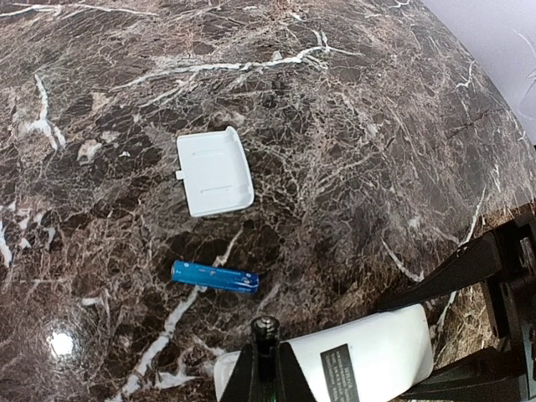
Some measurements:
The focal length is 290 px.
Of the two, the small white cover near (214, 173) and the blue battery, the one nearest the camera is the blue battery.
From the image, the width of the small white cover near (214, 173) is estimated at 0.04 m.
